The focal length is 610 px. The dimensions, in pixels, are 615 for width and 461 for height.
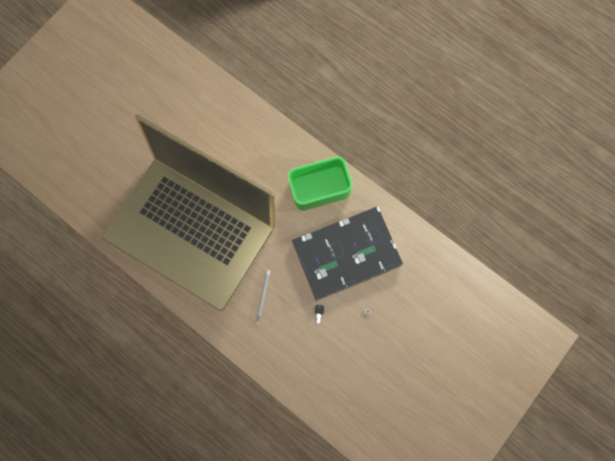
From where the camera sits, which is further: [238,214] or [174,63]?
[174,63]

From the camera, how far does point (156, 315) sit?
89.98 inches

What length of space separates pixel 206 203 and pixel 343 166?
1.164ft

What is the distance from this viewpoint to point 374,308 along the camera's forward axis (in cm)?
147.5

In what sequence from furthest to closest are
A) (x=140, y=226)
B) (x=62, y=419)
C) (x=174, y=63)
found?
(x=62, y=419), (x=174, y=63), (x=140, y=226)

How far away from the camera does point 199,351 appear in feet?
7.394

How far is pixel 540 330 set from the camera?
1454mm

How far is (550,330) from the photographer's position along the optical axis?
1.453 m

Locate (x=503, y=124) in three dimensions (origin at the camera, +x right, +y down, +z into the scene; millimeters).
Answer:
(781, -421, 2404)

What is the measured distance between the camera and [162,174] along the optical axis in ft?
5.075

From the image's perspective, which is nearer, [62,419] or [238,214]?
[238,214]

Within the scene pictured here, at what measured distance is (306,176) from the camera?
154.5cm

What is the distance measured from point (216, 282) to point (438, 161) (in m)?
1.224

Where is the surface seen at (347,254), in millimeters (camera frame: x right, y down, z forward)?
(97, 58, 1470)

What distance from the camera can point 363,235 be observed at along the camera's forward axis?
4.851 feet

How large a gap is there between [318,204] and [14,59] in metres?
0.916

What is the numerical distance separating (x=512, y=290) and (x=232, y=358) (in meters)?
0.698
